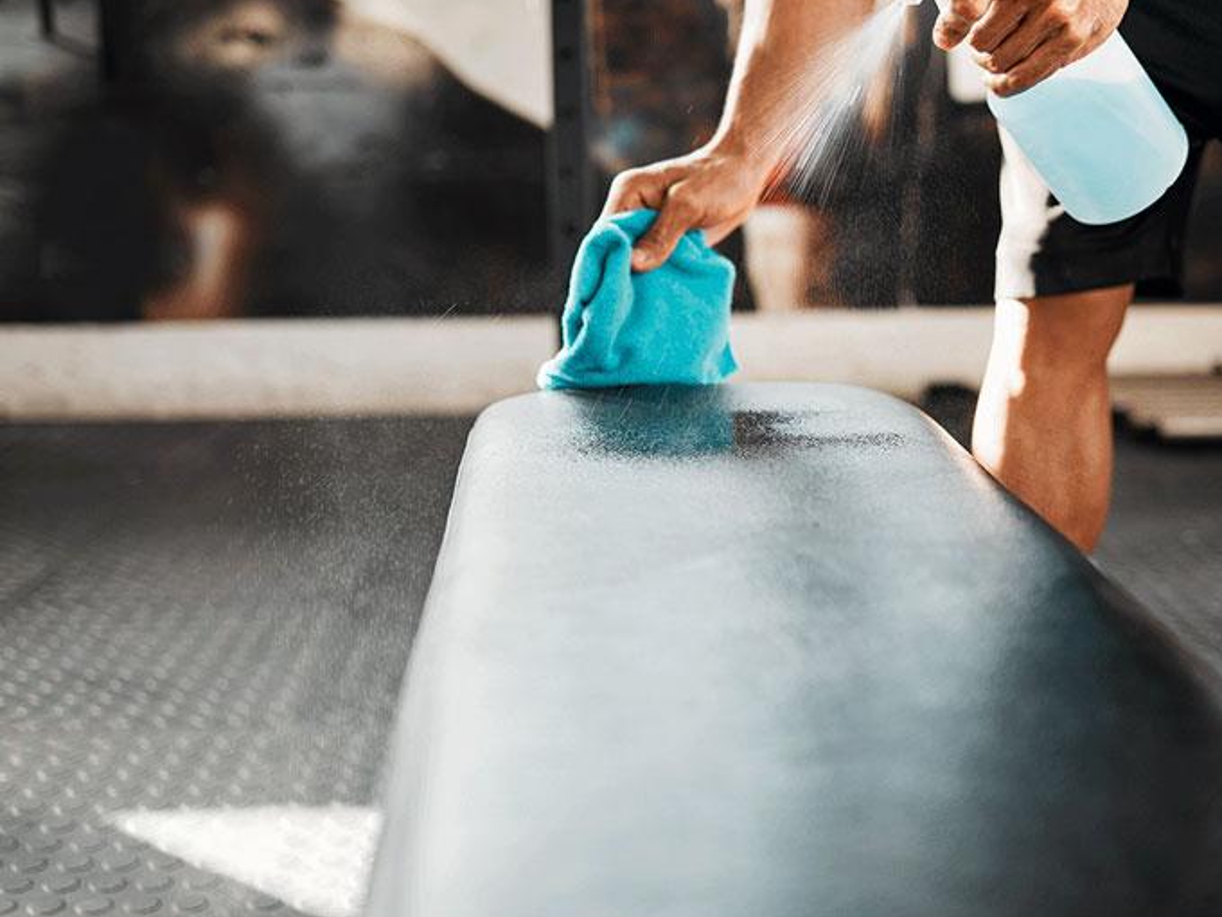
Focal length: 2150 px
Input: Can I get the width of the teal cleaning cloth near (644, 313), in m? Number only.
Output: 0.16
